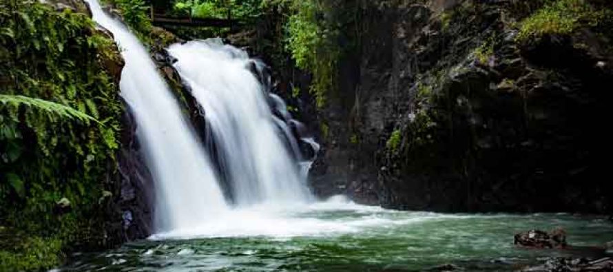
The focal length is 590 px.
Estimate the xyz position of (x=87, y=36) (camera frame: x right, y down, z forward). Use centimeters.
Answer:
(-311, -141, 837)

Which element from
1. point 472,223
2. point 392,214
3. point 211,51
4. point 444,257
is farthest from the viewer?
point 211,51

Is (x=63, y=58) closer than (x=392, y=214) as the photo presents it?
Yes

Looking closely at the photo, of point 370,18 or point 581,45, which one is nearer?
point 581,45

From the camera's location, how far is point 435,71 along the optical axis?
12.4 m

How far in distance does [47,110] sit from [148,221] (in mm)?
3747

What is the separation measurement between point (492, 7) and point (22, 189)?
29.5ft

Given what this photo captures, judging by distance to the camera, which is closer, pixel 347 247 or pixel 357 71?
pixel 347 247

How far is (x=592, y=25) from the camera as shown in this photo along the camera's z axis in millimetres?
10188

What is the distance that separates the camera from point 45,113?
22.5ft

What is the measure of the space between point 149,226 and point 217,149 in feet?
17.0

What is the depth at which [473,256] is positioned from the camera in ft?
21.1

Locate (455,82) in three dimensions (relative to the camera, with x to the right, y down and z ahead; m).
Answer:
(2.83, -1.01, 11.20)

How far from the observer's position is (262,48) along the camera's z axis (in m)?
19.7

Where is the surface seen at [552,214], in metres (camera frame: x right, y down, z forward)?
(4.48, 1.43, 10.73)

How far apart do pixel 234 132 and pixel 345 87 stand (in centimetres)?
320

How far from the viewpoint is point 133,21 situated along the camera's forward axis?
16203 millimetres

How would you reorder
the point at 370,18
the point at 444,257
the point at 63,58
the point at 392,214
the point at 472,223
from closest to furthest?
the point at 444,257 < the point at 63,58 < the point at 472,223 < the point at 392,214 < the point at 370,18

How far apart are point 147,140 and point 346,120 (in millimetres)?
6378

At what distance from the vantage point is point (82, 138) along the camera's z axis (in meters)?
7.63

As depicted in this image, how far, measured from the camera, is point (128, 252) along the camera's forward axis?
24.5 feet

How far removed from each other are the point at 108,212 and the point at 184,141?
437 cm

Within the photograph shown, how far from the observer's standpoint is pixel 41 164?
6.90 m
